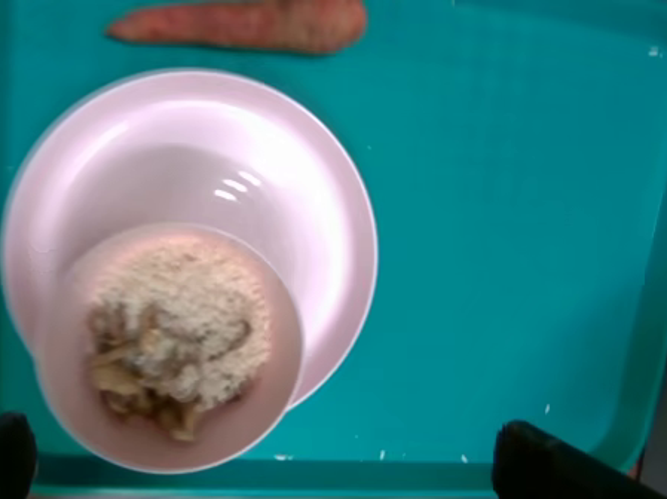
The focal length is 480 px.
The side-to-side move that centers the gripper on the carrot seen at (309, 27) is 2.1 cm right.
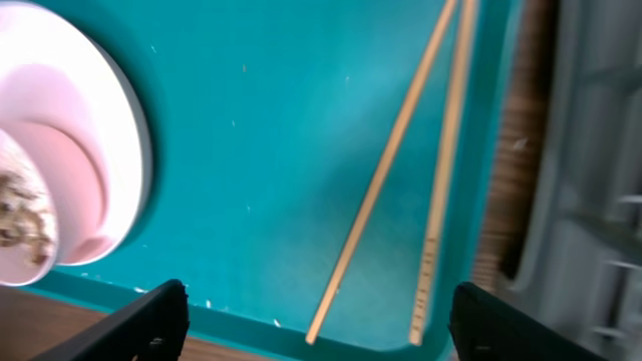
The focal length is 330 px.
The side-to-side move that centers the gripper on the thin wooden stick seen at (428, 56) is 5.9 cm right.
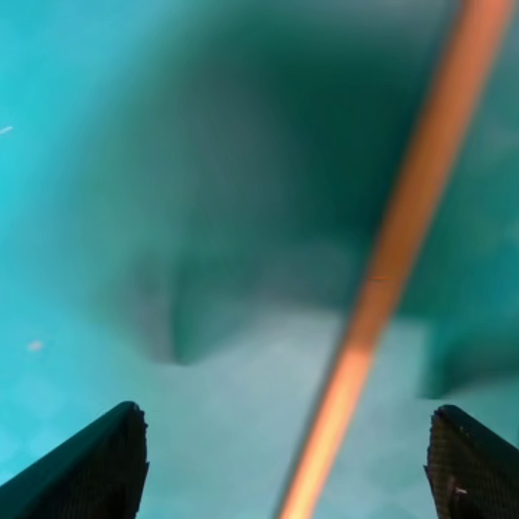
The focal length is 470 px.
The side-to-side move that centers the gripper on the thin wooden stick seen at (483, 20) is 3.3 cm right.
